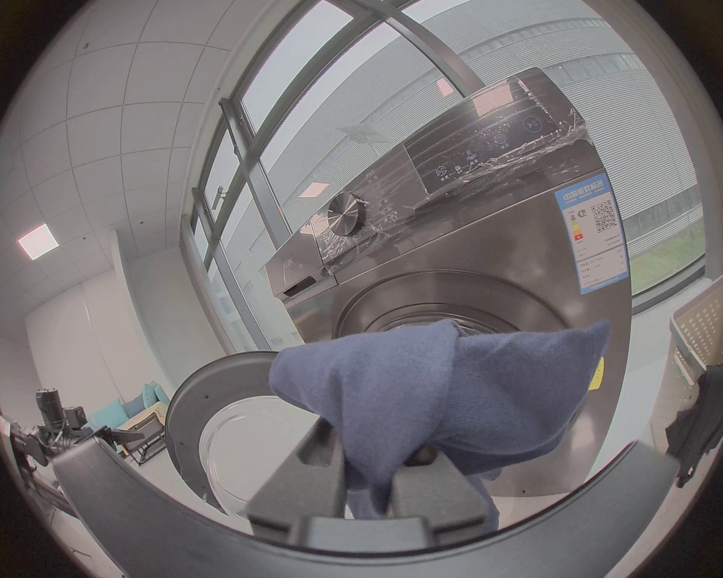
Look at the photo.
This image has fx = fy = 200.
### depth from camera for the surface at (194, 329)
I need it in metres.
2.705m.

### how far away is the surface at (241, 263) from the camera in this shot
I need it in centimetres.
Depth: 218.5cm.

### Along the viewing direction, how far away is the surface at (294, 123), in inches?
Its depth is about 44.1in.

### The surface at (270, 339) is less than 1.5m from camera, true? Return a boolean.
false

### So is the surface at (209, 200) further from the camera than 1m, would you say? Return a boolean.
true

